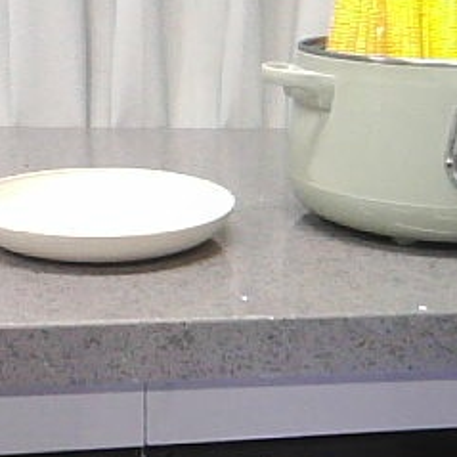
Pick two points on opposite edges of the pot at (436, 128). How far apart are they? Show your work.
Actual span ≈ 12.4 cm
Opposite edges: (435, 240), (438, 60)
Apparent span = √((438 − 435)² + (240 − 60)²) = 180 px
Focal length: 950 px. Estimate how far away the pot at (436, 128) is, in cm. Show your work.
Depth = focal length × actual span ÷ apparent span = 950 × 12.4 ÷ 180 = 65.4 cm
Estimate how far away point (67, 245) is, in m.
0.617
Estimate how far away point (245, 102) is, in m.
1.161
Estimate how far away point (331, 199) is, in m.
0.702
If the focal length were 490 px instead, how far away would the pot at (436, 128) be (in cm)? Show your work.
Depth = focal length × actual span ÷ apparent span = 490 × 12.4 ÷ 180 = 33.8 cm
